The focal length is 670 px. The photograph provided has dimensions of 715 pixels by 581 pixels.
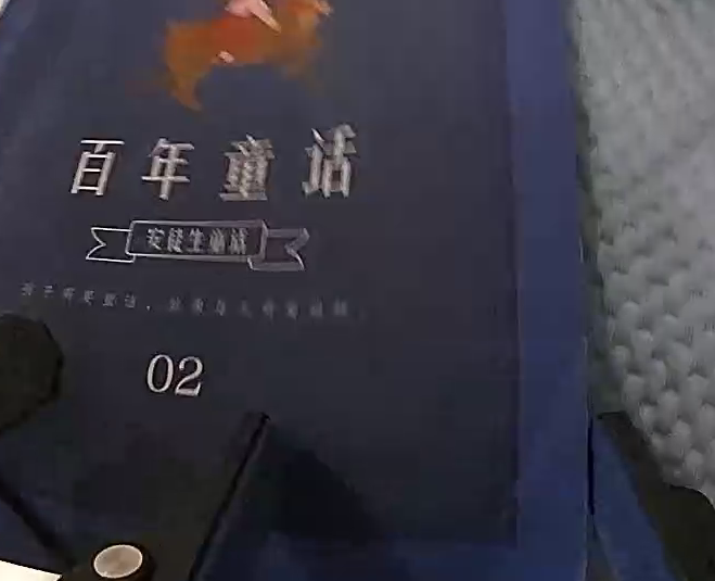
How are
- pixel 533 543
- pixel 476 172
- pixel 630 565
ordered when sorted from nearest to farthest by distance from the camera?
pixel 630 565, pixel 533 543, pixel 476 172

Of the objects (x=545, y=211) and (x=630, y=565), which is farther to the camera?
(x=545, y=211)

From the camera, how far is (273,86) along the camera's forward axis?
149mm

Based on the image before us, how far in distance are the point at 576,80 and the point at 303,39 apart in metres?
0.066

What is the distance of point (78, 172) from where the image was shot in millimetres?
147

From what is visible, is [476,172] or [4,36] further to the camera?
[4,36]

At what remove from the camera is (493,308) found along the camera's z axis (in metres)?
0.121

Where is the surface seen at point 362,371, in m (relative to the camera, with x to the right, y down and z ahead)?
(0.001, 0.015, 0.124)

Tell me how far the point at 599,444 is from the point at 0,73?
0.175 meters

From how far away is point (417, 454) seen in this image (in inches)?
4.59

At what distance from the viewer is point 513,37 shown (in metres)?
0.133

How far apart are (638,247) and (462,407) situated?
4.3 centimetres

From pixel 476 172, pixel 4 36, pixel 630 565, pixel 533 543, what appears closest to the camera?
pixel 630 565

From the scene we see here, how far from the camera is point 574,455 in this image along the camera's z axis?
109mm

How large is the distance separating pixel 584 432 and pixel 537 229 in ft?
0.128

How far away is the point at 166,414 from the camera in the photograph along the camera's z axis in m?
0.125

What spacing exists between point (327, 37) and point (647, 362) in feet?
0.334

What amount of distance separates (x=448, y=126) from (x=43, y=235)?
94 millimetres

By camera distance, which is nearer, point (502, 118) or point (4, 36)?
point (502, 118)

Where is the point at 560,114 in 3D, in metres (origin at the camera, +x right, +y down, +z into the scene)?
(0.040, -0.035, 0.125)

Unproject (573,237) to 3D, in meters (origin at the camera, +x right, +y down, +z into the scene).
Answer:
(0.040, -0.010, 0.119)

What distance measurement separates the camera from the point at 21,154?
0.494ft

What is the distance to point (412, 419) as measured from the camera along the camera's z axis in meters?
0.119
